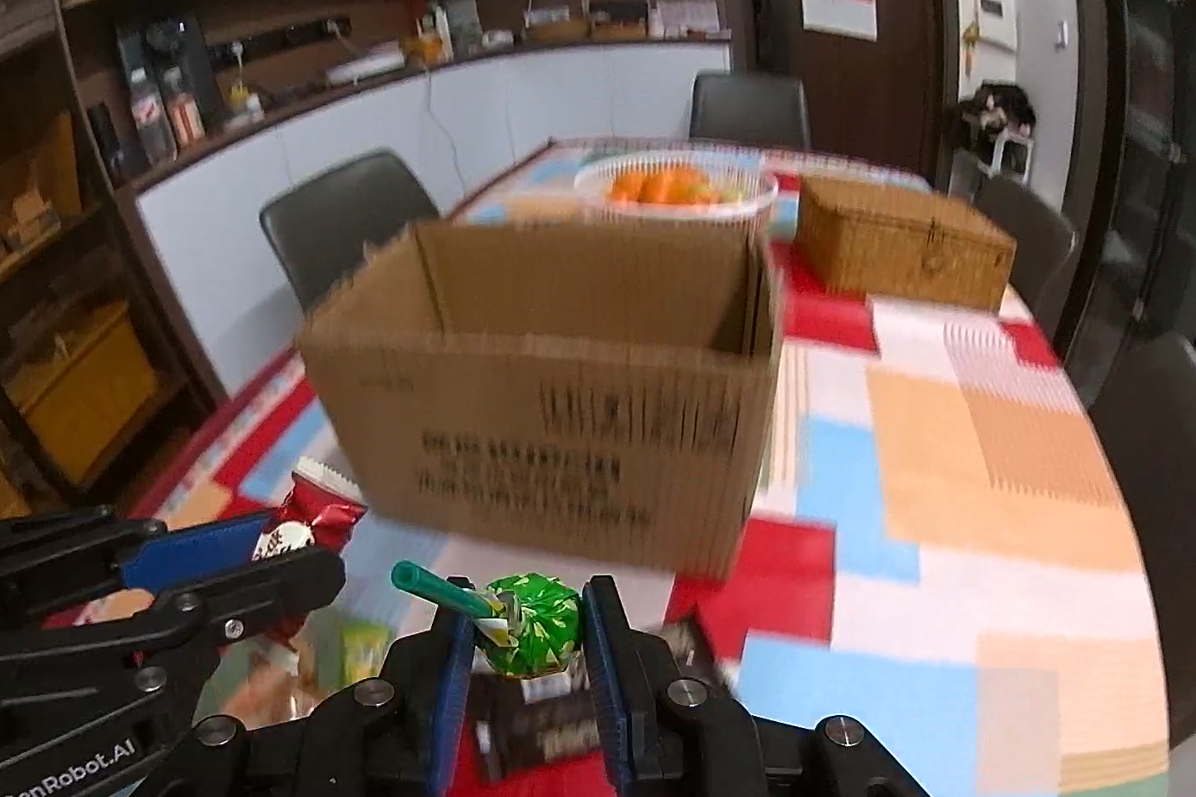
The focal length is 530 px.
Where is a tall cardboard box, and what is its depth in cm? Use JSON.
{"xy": [571, 386], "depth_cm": 21.2}
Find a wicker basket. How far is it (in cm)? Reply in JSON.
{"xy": [867, 238], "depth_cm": 43.2}
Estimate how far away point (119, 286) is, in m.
0.933
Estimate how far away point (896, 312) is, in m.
0.447
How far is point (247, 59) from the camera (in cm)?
112.8
